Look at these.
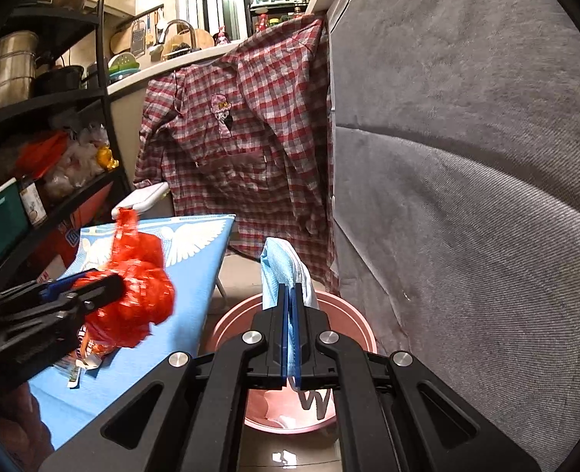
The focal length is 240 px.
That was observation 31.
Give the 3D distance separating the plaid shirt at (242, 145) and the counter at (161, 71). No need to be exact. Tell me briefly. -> About 49 cm, straight-line.
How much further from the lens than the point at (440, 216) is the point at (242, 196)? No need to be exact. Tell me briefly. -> 67 cm more distance.
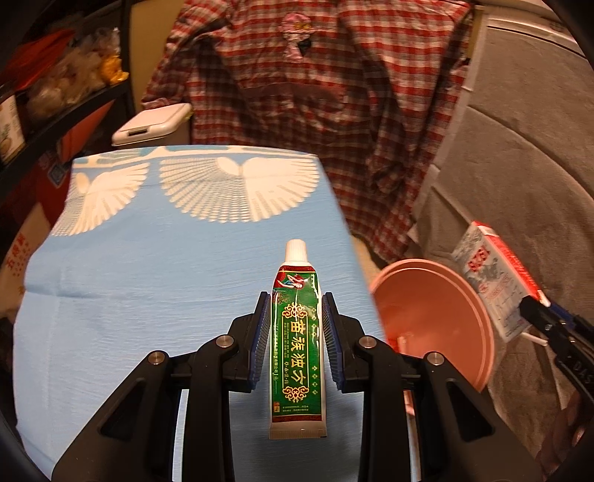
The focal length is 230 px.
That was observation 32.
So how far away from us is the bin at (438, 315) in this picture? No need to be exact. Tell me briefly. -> Roughly 36 cm.
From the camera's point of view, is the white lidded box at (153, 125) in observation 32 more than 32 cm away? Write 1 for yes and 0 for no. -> 1
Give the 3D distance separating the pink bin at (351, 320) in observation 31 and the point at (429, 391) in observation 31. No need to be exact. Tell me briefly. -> 33 cm
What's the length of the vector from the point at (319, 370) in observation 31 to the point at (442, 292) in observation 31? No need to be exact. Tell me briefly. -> Around 14 cm, point to point.
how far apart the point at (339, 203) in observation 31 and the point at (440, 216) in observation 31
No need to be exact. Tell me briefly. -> ~31 cm
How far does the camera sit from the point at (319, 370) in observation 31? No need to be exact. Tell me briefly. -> Maybe 6 cm.
